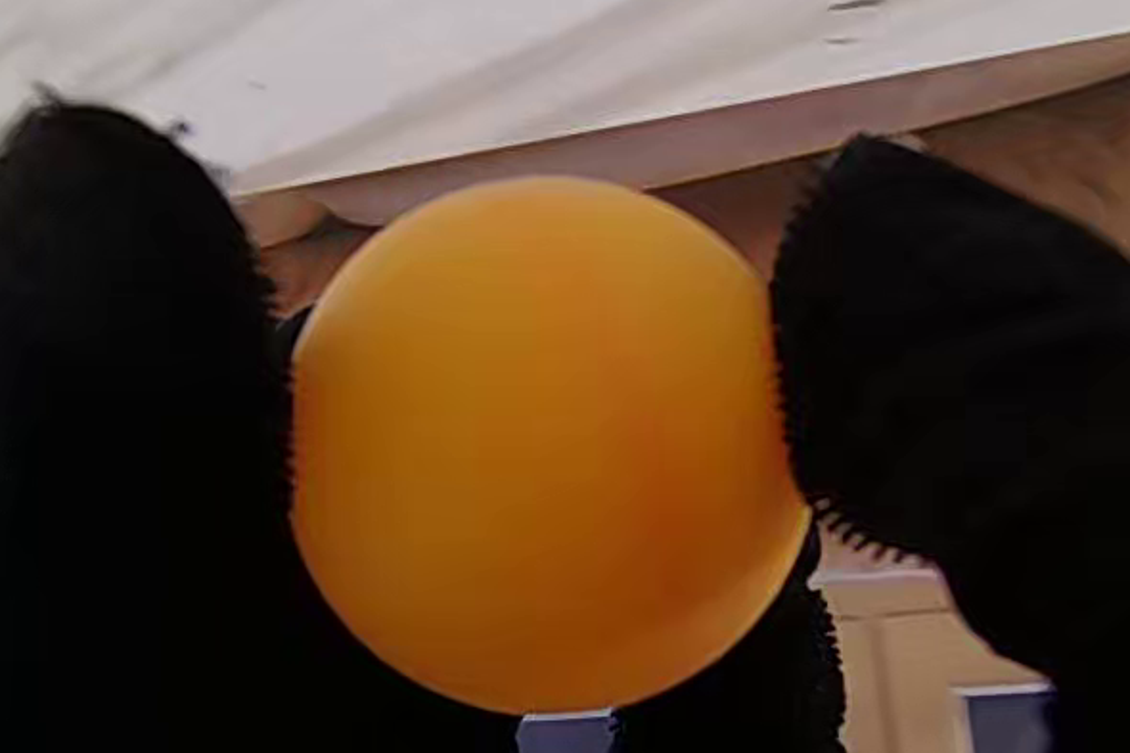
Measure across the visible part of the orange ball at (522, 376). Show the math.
True size ≈ 4.8 cm
Endpoints: (484, 187), (589, 707)
Apparent size = √((589 − 484)² + (707 − 187)²) = 530 px
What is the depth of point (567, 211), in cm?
9.4
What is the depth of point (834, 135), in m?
0.493
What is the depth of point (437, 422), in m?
0.087
